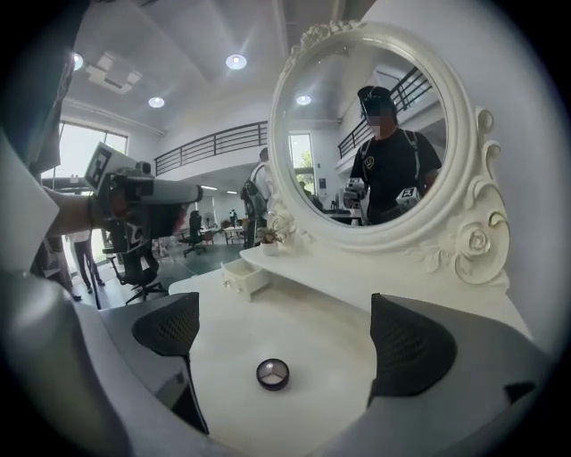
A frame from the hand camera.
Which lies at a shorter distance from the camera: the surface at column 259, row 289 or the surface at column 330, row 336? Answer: The surface at column 330, row 336
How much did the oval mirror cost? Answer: I can't tell the mirror's price from the photo.
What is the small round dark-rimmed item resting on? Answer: It is resting on the white tabletop in front of the mirror.
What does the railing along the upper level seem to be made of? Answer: Dark metal, by the look of it.
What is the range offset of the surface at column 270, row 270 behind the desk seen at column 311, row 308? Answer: Roughly 5.0 centimetres
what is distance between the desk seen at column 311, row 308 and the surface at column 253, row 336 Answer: Roughly 14.9 centimetres
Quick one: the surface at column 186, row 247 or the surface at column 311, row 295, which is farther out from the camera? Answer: The surface at column 186, row 247
